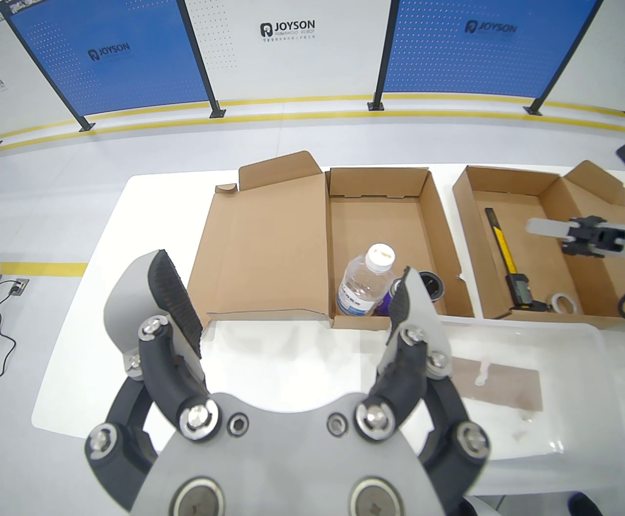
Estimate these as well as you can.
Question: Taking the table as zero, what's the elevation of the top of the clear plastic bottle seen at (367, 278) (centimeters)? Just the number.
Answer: 18.2

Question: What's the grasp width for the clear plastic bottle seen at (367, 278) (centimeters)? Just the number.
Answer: 6.1

